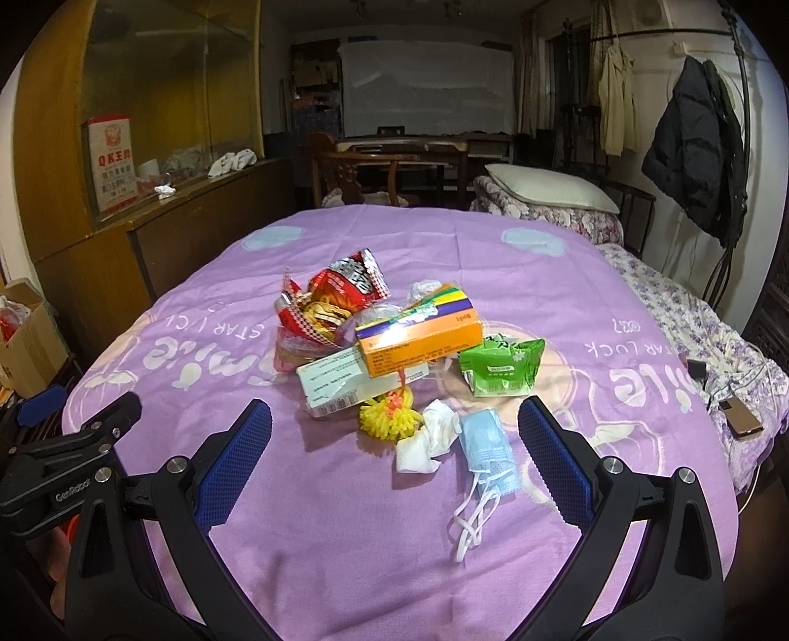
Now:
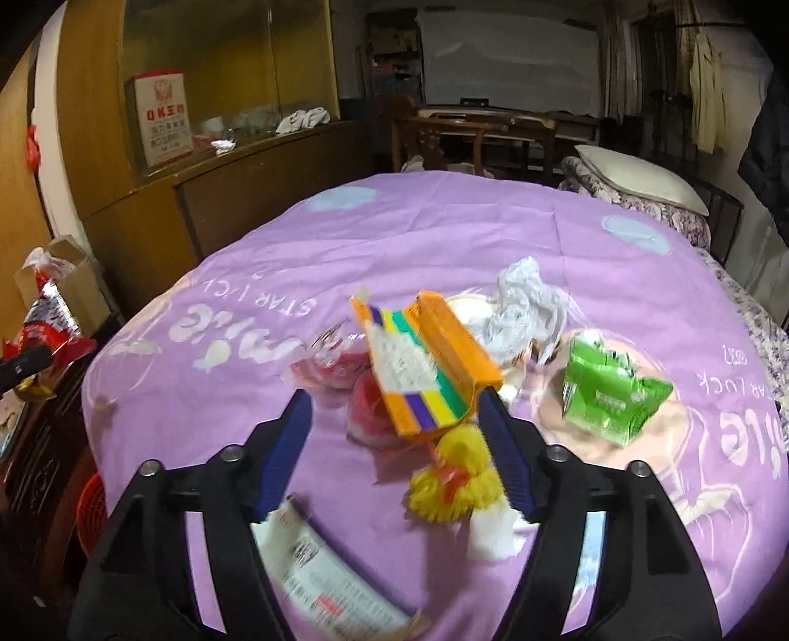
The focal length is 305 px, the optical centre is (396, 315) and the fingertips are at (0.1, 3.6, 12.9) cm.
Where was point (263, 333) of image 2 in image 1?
[225, 354]
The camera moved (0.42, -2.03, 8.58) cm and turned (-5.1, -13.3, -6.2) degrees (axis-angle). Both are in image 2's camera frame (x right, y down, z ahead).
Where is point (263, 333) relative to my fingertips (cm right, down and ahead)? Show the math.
Same point in image 1: (225, 354)
Lens distortion: too large to triangulate
Depth by eye ~ 28.3 cm
Right of the camera ~ -13.3 cm
Down from the camera ~ 1.8 cm
From the fingertips = (right, down, depth) - fingertips = (-13.3, 1.8, 28.3) - (0.1, 3.6, 12.9) = (-13.4, -1.8, 15.4) cm
Is that point where the fingertips would close? no
